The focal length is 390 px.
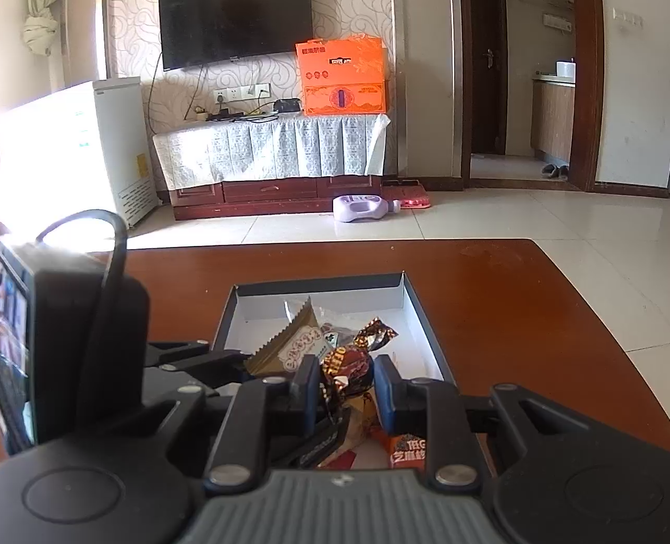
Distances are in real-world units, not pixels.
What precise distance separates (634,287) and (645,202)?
1486mm

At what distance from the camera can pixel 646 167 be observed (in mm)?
2095

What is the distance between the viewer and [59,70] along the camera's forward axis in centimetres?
191.9

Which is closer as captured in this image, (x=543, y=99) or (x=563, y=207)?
(x=563, y=207)

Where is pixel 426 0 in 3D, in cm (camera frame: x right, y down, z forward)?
(50.0, -151.8, 172.2)

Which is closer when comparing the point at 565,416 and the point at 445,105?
the point at 565,416

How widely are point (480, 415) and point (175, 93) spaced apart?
8.249 ft

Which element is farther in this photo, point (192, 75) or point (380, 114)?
point (192, 75)

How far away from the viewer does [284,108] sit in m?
2.035

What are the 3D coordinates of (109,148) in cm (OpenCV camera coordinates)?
(-117.9, -63.8, 168.5)

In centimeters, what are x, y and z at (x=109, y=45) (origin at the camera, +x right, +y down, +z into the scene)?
(-150.6, -149.0, 189.3)

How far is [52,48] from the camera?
69.69 inches

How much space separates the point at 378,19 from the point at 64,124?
1806 mm

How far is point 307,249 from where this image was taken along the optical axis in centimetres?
52.7

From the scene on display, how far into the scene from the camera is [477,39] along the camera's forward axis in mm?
2866

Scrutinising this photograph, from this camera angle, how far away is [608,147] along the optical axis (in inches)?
81.39

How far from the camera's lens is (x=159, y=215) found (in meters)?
2.151

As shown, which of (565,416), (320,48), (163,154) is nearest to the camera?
(565,416)

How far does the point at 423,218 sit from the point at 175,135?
1.337 metres

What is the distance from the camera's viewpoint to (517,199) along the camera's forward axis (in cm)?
208.1

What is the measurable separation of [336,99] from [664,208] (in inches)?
93.42

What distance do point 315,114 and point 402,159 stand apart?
65.2 cm

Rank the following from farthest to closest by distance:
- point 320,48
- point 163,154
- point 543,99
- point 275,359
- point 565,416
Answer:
point 543,99 > point 163,154 > point 320,48 > point 275,359 > point 565,416
